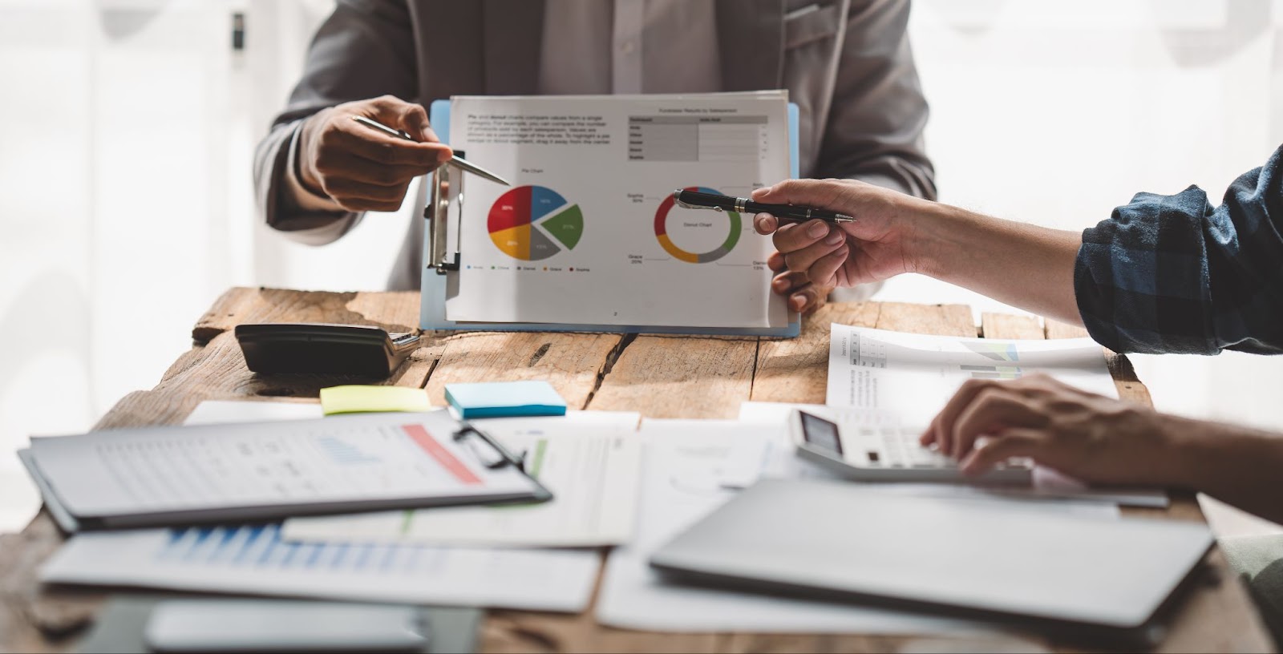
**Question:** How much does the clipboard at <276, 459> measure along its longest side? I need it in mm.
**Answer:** 307

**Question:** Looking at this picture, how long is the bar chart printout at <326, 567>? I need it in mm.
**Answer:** 300

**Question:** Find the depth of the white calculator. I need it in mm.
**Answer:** 1028

